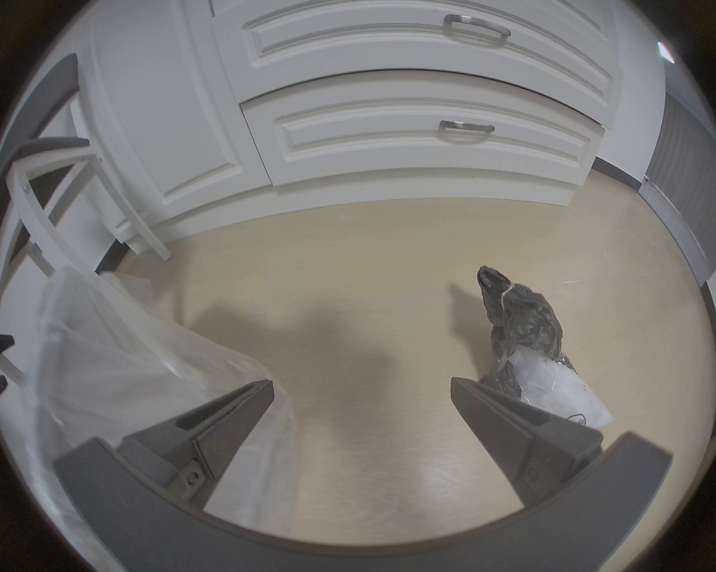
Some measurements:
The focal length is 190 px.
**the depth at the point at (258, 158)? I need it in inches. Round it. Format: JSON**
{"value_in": 13}

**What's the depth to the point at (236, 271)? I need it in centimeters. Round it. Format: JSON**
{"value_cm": 36}

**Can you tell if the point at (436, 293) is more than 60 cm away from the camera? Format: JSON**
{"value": false}

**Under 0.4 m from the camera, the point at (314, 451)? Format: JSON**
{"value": true}

